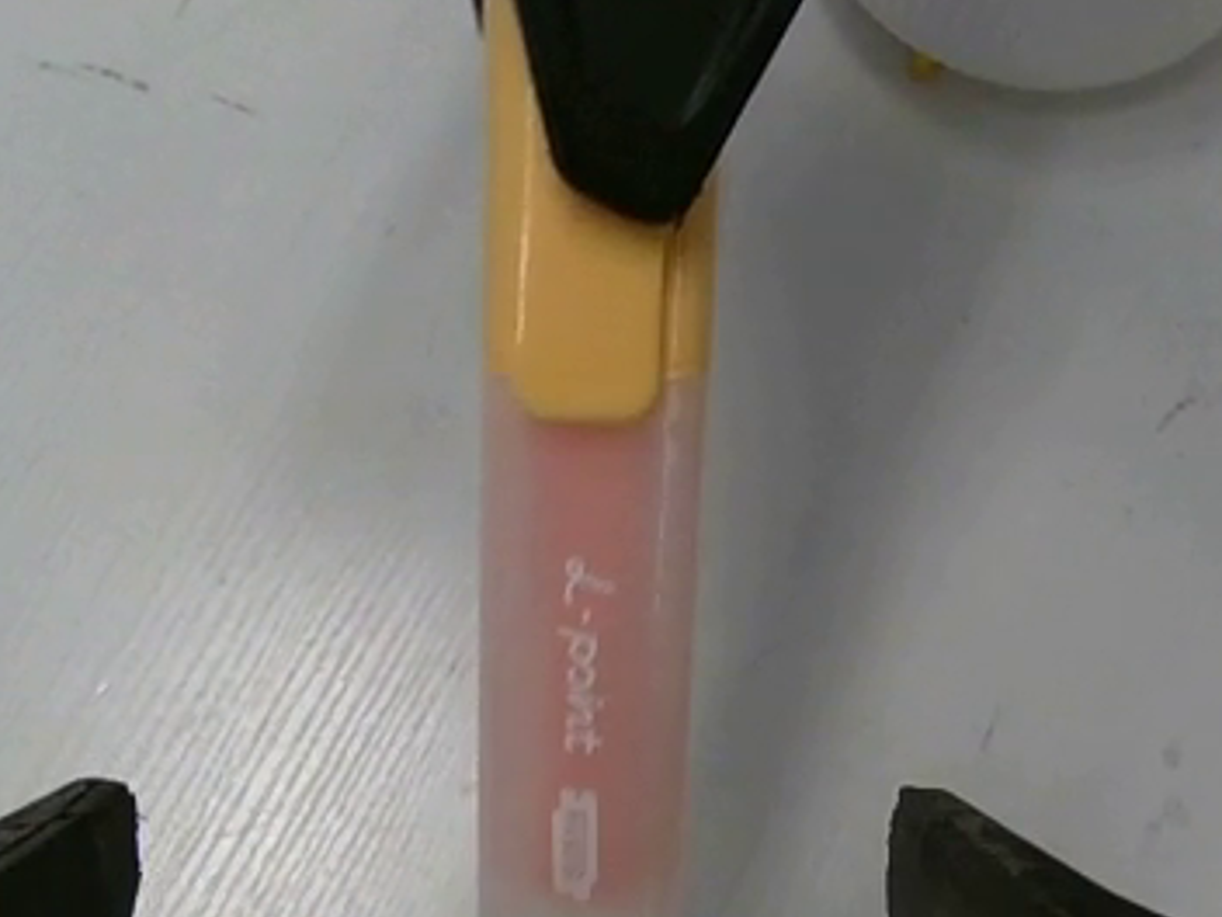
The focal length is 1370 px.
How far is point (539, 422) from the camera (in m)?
0.134
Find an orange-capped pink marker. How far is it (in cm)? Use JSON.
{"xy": [598, 300], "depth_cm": 12.9}
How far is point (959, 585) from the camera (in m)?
0.387
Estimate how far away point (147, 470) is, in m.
0.383
